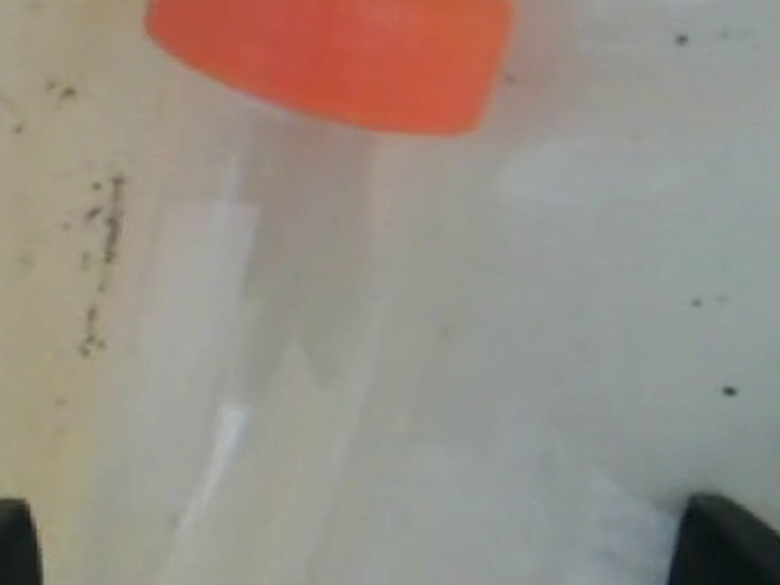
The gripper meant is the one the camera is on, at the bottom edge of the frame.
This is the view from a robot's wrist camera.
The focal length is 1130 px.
TCP vertical move in camera frame for the orange-red cap:
up
